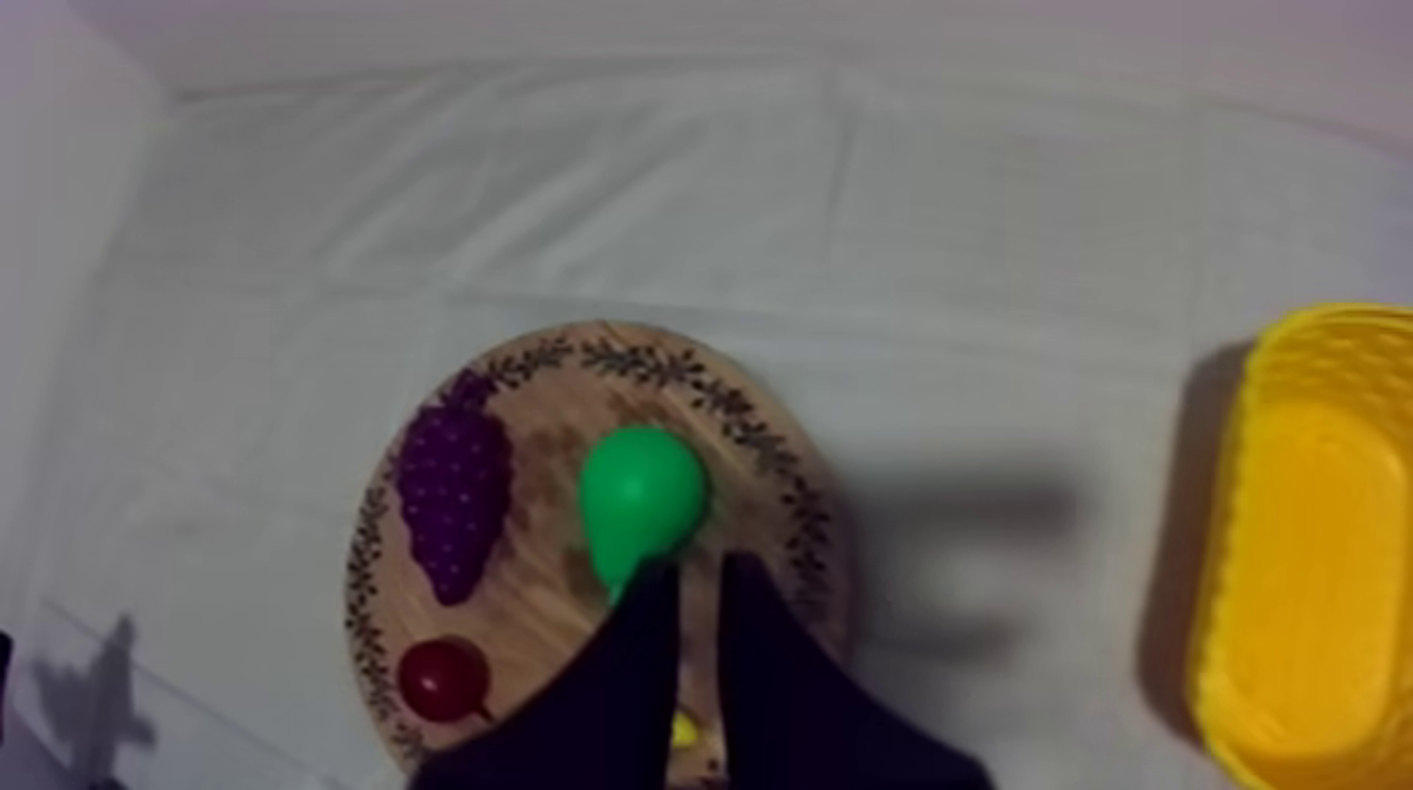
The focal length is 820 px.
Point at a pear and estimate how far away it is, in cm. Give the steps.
Pixel: (640, 494)
Opposite edges: (585, 540), (695, 453)
Span in the image = √((695 − 585)² + (540 − 453)²) = 140 px
Physical span ≈ 7.0 cm
Depth = focal length × physical span / span in the image = 820 × 7.0 / 140 = 41.0 cm
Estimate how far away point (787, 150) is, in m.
0.490
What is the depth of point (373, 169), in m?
0.582
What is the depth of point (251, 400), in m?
0.545
